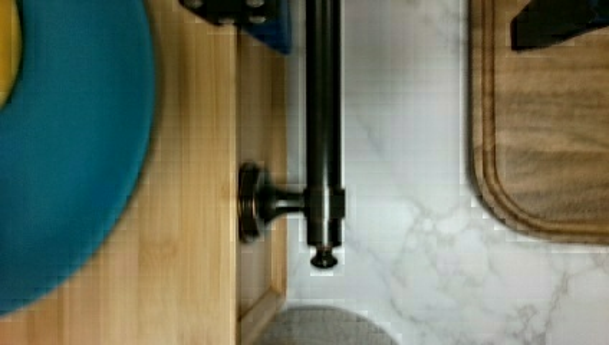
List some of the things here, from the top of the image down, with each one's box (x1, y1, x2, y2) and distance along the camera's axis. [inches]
1. blue plate: [0, 0, 155, 315]; 9.1 in
2. yellow object: [0, 0, 22, 109]; 8.7 in
3. brown wooden cutting board: [470, 0, 609, 242]; 12.2 in

